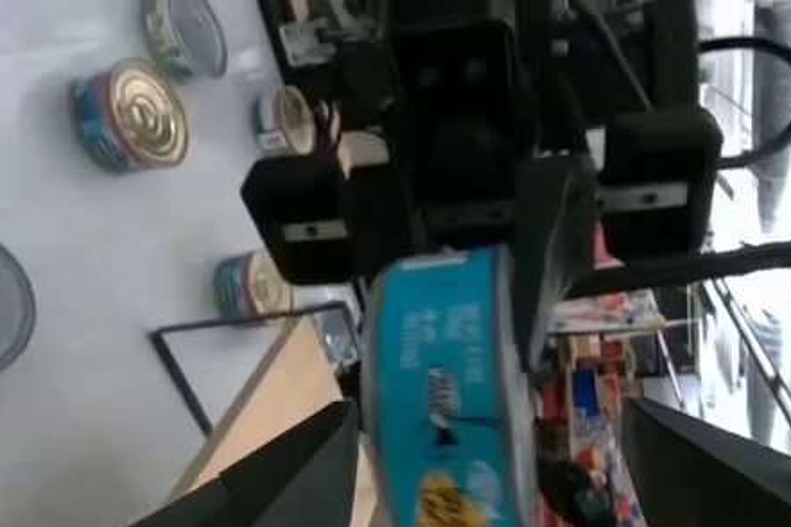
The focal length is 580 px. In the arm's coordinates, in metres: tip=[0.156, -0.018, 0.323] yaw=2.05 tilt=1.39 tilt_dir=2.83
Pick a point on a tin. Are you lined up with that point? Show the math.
Tin: at (447, 395)
Where the gripper would land if it went straight down: left of the image
Error right in the image ≈ 0.016 m
Error up in the image ≈ 0.013 m
Image right, in the arm's axes = (cos(yaw), sin(yaw)) = (cos(2.05), sin(2.05)) = (-0.461, 0.887)
Image up, in the arm's axes = (-sin(yaw), cos(yaw)) = (-0.887, -0.461)
Move = error right × image right + error up × image up = 0.016 × (-0.461, 0.887) + 0.013 × (-0.887, -0.461) = (-0.019, 0.008) m
Goal = tip + move = (0.156, -0.018) + (-0.019, 0.008) = (0.137, -0.010) m
Length of the move = √((-0.019)² + 0.008²) = 0.021 m
Lined up (within 0.02 m)? 0.021 ≥ 0.02, so no
